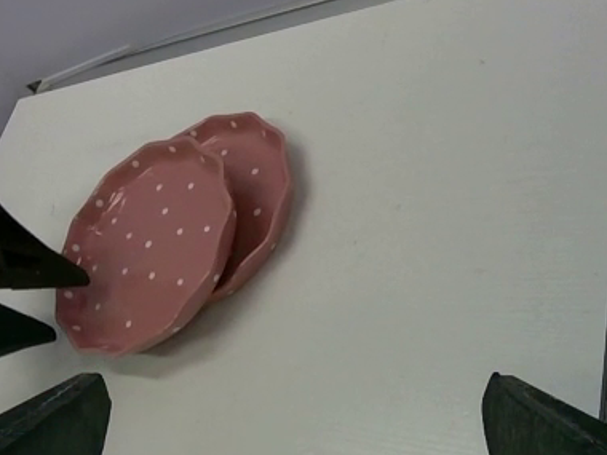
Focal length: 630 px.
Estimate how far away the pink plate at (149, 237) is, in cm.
52.2
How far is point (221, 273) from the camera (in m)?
0.471
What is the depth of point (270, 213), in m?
0.494
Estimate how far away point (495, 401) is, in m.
0.139
